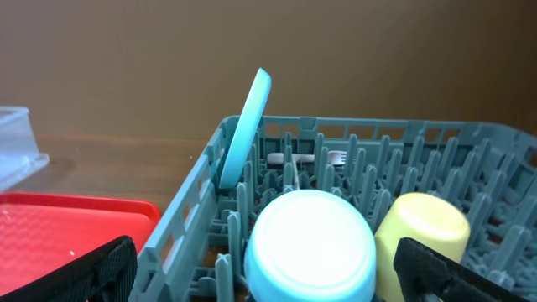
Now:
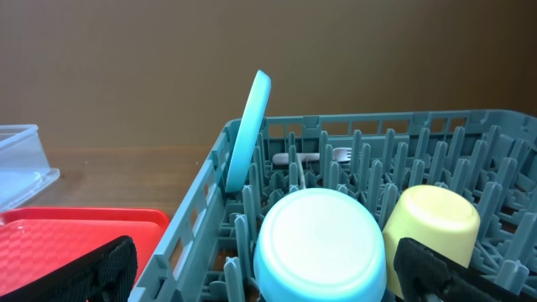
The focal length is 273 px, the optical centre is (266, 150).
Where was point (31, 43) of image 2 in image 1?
[26, 23]
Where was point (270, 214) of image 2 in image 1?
[264, 213]
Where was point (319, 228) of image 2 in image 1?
[312, 230]
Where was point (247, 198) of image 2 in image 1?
[241, 195]
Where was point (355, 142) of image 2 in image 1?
[350, 146]
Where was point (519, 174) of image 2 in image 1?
[507, 188]
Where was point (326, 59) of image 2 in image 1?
[327, 61]
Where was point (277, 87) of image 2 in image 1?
[277, 86]
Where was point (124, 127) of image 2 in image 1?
[118, 117]
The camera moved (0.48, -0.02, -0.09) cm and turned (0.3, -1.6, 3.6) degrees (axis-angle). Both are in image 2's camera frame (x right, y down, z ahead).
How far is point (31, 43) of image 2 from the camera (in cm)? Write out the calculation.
Match in image 1: (26, 23)
Lens distortion: small
Corrected for the turn = (26, 23) rotated by (-0.3, 1.6, -3.6) degrees = (33, 42)
Shift in x = 33 - 31 = 2 px, too small to triangulate
Depth ≈ 57.7 cm
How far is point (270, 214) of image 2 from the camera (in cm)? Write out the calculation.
Match in image 1: (264, 213)
Lens distortion: small
Corrected for the turn = (264, 213) rotated by (-0.3, 1.6, -3.6) degrees = (276, 214)
Shift in x = 276 - 270 = 6 px, too small to triangulate
Depth ≈ 23.3 cm
